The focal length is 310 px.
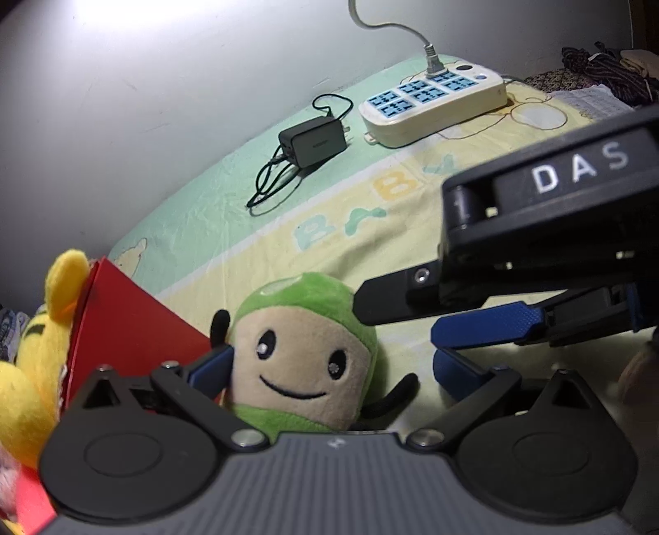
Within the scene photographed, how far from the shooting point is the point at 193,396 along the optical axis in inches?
2.92

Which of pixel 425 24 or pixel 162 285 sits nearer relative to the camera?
pixel 162 285

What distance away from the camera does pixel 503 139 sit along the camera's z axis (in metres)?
0.24

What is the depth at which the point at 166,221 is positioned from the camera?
1.429ft

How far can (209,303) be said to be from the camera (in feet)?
0.88

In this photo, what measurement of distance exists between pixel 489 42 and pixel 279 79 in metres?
0.44

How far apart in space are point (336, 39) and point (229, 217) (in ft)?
1.15

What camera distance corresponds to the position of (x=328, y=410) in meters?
0.12

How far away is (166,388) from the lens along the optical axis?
76 mm

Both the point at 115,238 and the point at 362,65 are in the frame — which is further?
the point at 115,238

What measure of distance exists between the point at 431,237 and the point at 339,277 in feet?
0.24

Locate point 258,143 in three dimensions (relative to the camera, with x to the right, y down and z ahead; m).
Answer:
(-0.134, -0.213, 0.458)

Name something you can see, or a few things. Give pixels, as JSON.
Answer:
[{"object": "yellow plush", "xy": [25, 371]}]

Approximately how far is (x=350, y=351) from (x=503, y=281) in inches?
3.18

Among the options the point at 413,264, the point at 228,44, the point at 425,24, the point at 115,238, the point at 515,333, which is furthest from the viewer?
the point at 115,238

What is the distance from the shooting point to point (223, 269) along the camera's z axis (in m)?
0.29

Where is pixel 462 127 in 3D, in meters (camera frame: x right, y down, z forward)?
(0.126, -0.151, 0.273)

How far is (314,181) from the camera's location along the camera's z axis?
315 mm
